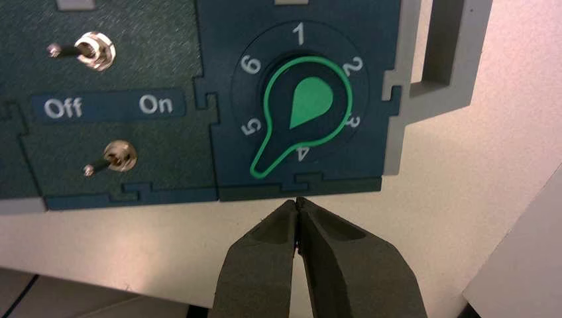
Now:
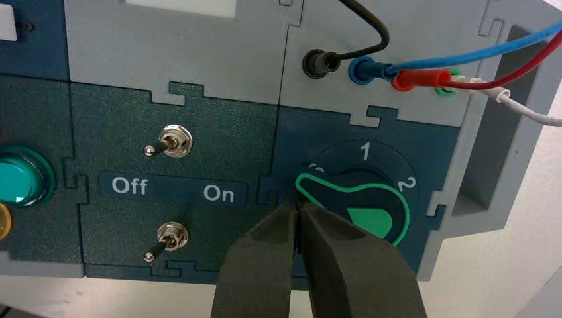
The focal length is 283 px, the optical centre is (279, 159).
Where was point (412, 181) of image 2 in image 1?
[358, 62]
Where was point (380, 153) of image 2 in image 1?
[316, 34]
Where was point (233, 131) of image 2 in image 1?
[153, 31]
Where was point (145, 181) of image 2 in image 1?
[78, 100]
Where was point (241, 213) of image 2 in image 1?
[183, 123]
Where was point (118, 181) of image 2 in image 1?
[51, 105]
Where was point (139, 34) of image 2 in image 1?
out of view
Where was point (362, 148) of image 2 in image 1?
[295, 31]
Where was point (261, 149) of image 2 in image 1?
[187, 47]
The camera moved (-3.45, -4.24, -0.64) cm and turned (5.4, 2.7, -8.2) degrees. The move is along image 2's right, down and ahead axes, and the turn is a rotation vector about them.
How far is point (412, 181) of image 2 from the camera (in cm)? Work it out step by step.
In image 1: (358, 62)
Lens distortion: small
Corrected for the turn = (358, 62) rotated by (-5.4, -2.7, 8.2) degrees = (353, 103)
Shift in y = 103 - 181 = -78 px
Pixels from centre = 103 - 159 = -56 px
Depth = (focal length * move down - pixels from centre * move ahead) / shift = (283 * (-4.24) - (-56) * (-0.64)) / (-78) = (-1199.92 - 35.84) / (-78) = -1235.76 / (-78) = 15.8 cm
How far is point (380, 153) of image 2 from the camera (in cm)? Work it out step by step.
In image 1: (316, 34)
Lens distortion: small
Corrected for the turn = (316, 34) rotated by (-5.4, -2.7, 8.2) degrees = (316, 71)
Shift in y = 71 - 153 = -82 px
Pixels from centre = 71 - 159 = -88 px
Depth = (focal length * move down - pixels from centre * move ahead) / shift = (283 * (-4.24) - (-88) * (-0.64)) / (-82) = (-1199.92 - 56.32) / (-82) = -1256.24 / (-82) = 15.3 cm
